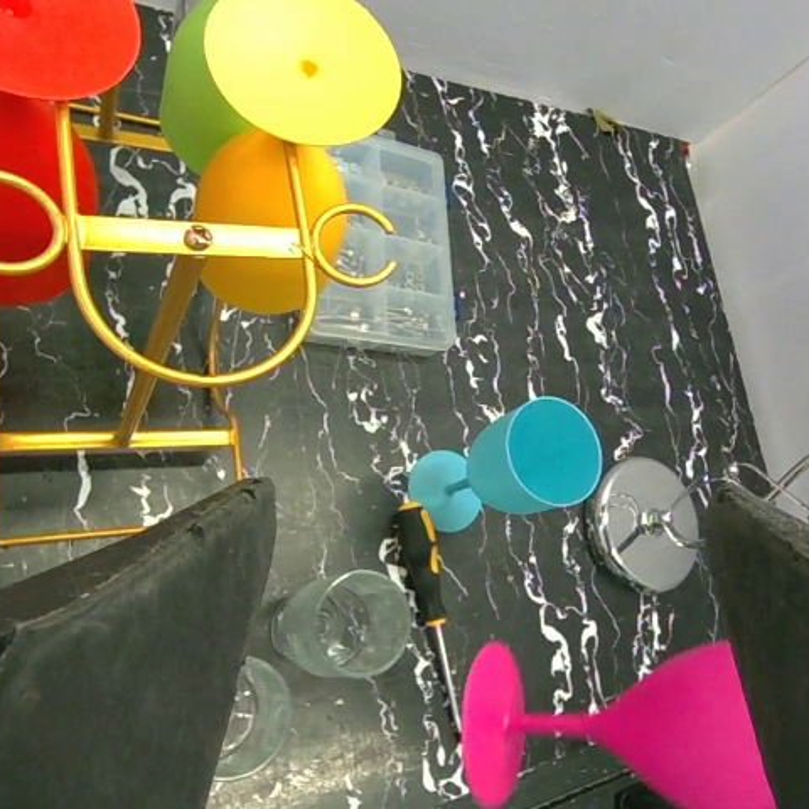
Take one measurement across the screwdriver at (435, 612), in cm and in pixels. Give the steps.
Actual size ≈ 17.5 cm
Edges: (408, 502), (458, 703)
Apparent size = √((458 − 408)² + (703 − 502)²) = 207 px
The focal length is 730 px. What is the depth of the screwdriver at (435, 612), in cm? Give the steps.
Distance = focal length × actual size ÷ apparent size = 730 × 17.5 ÷ 207 = 61.7 cm
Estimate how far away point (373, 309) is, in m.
0.625
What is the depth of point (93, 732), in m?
0.084
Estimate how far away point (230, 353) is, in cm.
58.6
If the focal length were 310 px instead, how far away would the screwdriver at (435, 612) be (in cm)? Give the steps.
Distance = focal length × actual size ÷ apparent size = 310 × 17.5 ÷ 207 = 26.2 cm
